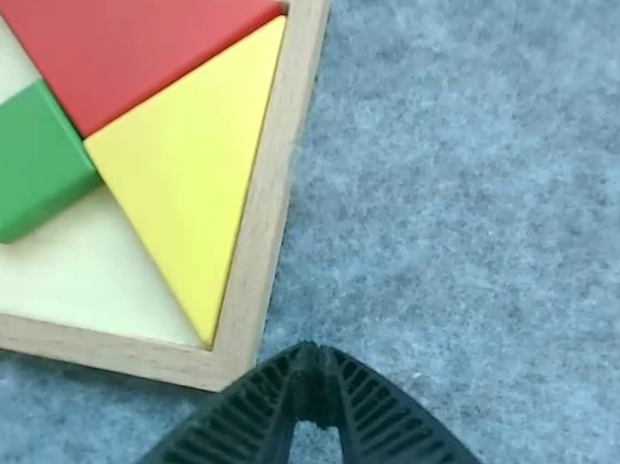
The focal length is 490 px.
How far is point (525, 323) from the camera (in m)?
0.14
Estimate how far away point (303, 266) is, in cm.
13.9
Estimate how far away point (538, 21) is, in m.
0.15
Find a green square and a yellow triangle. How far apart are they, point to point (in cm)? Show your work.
Green square: at (41, 170), depth ≈ 13.7 cm
Yellow triangle: at (174, 159), depth ≈ 13.5 cm
Difference across the image ≈ 3.7 cm
Depth difference = 13.7 - 13.5 = 0.2 cm
Total distance = √(difference across the image² + depth difference²) = √(3.7² + 0.2²) = 3.7 cm
